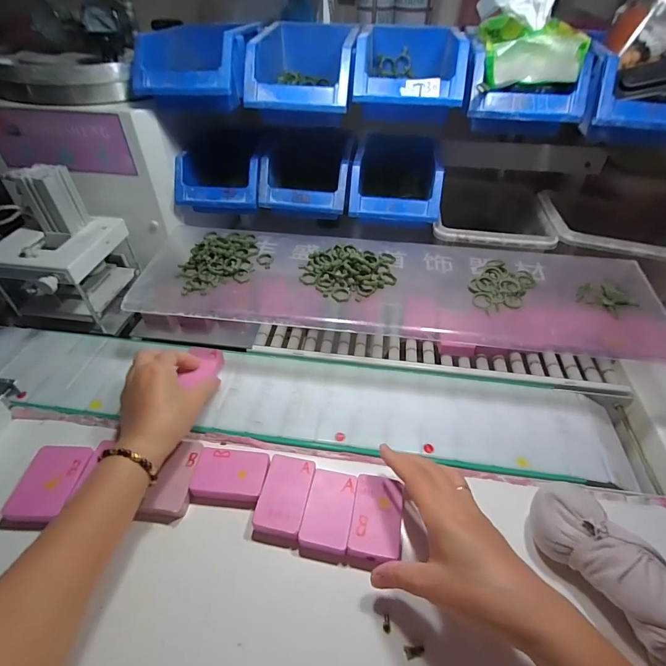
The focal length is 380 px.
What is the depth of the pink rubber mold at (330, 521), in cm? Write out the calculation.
Opposite edges: (336, 471), (320, 560)
True size ≈ 8.4 cm
Size in the image = sqrt((336 - 320)^2 + (560 - 471)^2) = 90 px
Depth = focal length * true size / size in the image = 380 * 8.4 / 90 = 35.5 cm
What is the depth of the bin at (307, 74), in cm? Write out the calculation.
Opposite edges: (244, 74), (352, 74)
True size ≈ 14.3 cm
Size in the image = 352 - 244 = 108 px
Depth = focal length * true size / size in the image = 380 * 14.3 / 108 = 50.3 cm
